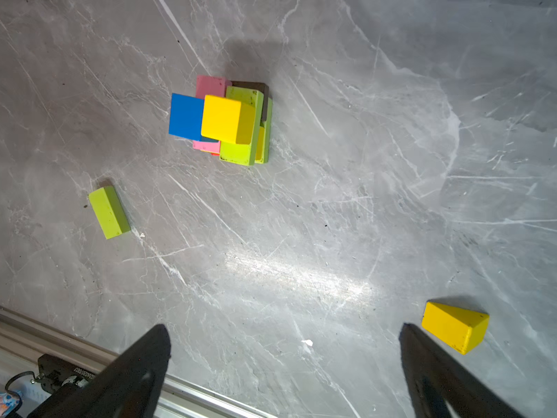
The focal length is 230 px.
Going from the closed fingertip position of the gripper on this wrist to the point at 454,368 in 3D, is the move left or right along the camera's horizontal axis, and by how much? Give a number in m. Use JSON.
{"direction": "right", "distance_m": 0.050}

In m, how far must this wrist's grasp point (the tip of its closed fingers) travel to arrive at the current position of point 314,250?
0.167

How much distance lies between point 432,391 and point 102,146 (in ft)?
1.258

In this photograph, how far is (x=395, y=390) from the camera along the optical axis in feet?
0.874

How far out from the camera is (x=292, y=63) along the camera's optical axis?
0.224 meters

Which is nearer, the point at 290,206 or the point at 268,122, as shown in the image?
the point at 268,122

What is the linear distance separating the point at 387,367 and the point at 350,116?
0.258 m

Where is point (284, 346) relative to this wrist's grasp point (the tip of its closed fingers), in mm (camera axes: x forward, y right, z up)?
(199, 7, -111)

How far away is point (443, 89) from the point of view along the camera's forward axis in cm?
19.6

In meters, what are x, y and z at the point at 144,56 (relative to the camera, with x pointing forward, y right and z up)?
(0.264, -0.152, 0.162)

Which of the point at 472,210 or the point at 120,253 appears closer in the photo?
the point at 472,210

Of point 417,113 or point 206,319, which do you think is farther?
point 206,319

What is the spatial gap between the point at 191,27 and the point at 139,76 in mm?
82

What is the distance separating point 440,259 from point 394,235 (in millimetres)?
47

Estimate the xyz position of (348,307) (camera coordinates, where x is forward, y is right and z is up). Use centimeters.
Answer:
(26.1, 7.8, -10.2)

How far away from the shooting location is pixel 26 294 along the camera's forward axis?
41.6cm

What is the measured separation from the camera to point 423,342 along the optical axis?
0.262 feet

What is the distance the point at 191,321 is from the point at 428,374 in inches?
12.39

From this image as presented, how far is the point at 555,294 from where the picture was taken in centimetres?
20.6

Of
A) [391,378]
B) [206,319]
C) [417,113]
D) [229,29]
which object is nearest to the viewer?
[417,113]

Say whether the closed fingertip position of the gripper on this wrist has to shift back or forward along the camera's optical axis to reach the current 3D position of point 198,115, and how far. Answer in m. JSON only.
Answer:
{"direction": "forward", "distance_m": 0.083}

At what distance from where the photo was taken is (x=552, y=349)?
0.215 metres

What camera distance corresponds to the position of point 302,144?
0.237 meters

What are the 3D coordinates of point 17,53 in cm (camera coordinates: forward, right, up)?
(31.2, -34.5, 19.3)

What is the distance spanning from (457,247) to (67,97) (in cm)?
48.1

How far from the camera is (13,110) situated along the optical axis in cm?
33.5

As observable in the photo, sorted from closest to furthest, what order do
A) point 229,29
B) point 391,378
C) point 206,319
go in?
point 229,29 < point 391,378 < point 206,319
